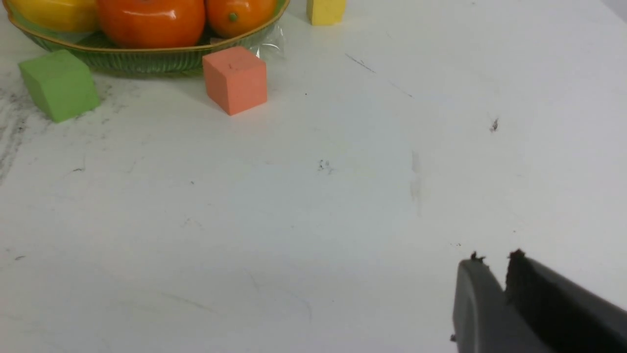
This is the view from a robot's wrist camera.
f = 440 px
additional distance the plate @ x=146, y=59 beyond point x=2, y=243:
9.8 cm
depth of point x=266, y=52:
42.4 cm
lens-to-point x=445, y=256 distance:
26.9 cm
range to point x=56, y=24:
38.0 cm
closer one (point x=452, y=245, point x=507, y=100):
point x=452, y=245
camera-to-point x=389, y=54 distance:
43.8 cm
